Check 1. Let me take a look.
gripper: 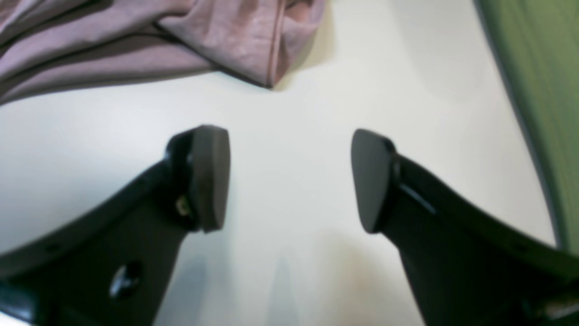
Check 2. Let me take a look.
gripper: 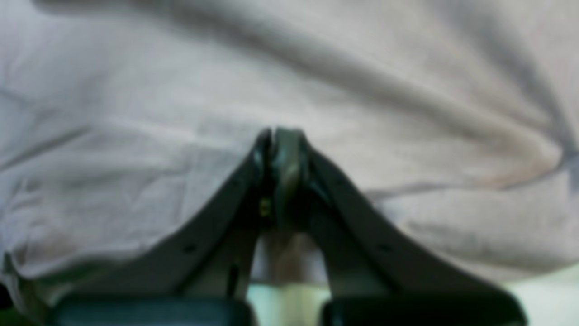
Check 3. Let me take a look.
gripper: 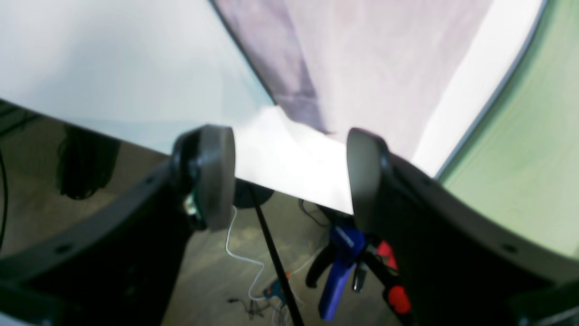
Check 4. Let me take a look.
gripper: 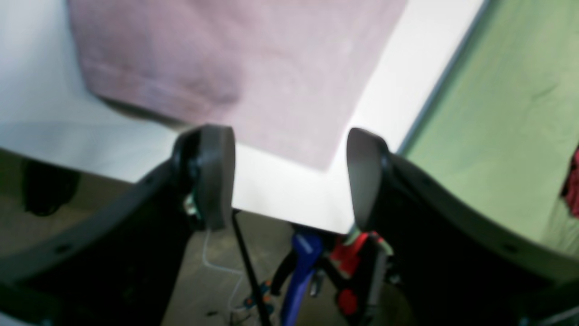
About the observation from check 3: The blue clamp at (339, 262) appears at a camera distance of two hundred ninety-nine millimetres.
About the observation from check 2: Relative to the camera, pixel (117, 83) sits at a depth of one hundred twenty-four millimetres.
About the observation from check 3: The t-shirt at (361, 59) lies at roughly one hundred fifty-nine millimetres from the camera.
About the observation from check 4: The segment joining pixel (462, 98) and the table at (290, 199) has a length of one hundred ninety-two millimetres.
